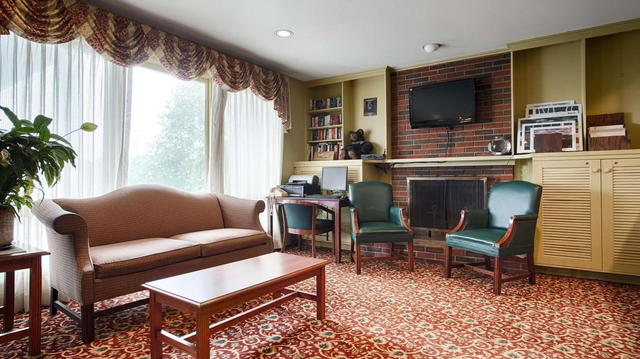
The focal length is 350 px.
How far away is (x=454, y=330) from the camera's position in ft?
7.17

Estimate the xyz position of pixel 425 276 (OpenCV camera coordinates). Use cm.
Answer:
(105, 96, 343)

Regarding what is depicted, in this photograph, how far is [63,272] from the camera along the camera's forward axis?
2.24m

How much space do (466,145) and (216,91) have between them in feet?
9.80

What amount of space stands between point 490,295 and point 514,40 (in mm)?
2607

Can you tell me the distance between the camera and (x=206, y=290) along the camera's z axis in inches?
70.7

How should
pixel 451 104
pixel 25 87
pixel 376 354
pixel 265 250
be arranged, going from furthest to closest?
pixel 451 104
pixel 265 250
pixel 25 87
pixel 376 354

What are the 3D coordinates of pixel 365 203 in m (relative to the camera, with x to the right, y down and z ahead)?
(0.53, 0.28, 4.02)

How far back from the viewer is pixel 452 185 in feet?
13.8

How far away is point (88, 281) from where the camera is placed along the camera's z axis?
2076mm

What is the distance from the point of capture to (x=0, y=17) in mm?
2221

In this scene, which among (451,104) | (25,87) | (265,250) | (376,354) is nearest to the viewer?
(376,354)

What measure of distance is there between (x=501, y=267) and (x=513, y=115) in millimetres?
1761

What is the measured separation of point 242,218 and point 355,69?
97.3 inches

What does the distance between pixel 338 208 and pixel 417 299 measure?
1.46 metres

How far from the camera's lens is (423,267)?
12.6ft

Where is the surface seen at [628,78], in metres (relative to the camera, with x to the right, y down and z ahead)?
(3.00, -0.98, 3.38)

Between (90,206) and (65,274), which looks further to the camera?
(90,206)

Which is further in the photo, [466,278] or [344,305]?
[466,278]

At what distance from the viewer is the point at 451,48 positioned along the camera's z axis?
383 centimetres

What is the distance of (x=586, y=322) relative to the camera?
7.55 feet

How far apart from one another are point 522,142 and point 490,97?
2.19ft
